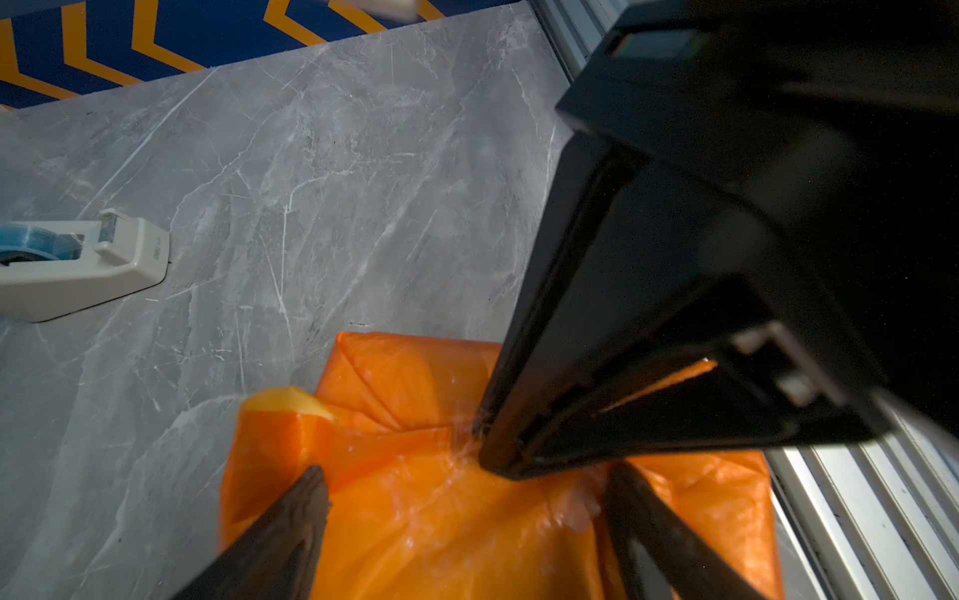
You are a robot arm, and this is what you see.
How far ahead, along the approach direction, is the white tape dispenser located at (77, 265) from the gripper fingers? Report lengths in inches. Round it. approximately 7 in
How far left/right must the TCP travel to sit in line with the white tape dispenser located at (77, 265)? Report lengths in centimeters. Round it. left 30 cm
